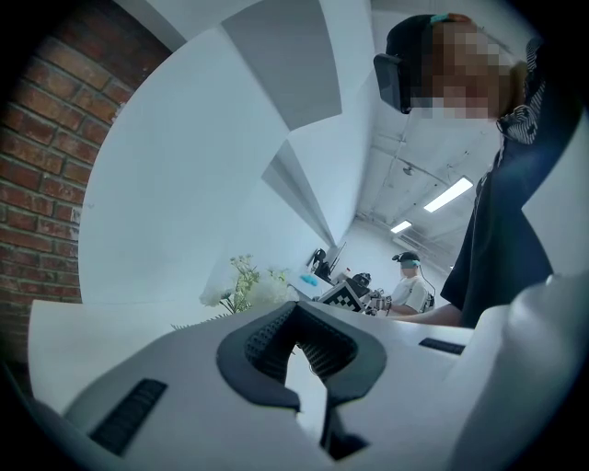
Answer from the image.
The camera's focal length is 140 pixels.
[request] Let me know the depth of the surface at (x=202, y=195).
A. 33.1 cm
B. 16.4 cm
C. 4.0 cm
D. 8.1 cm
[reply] A. 33.1 cm
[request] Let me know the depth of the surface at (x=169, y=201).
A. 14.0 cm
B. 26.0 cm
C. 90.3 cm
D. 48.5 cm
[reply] B. 26.0 cm
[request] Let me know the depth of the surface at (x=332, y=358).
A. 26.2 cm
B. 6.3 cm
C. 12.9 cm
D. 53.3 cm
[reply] B. 6.3 cm
